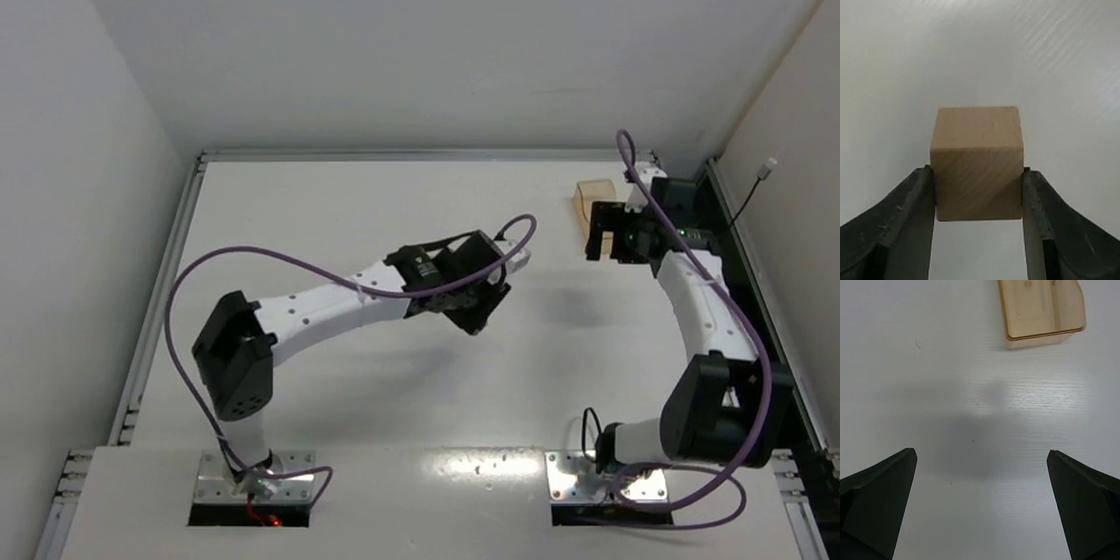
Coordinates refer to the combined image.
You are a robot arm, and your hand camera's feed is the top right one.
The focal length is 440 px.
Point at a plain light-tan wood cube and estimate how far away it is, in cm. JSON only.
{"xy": [977, 162], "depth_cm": 14.4}
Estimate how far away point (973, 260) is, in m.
0.315
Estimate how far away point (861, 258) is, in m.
0.073
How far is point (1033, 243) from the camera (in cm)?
10.2
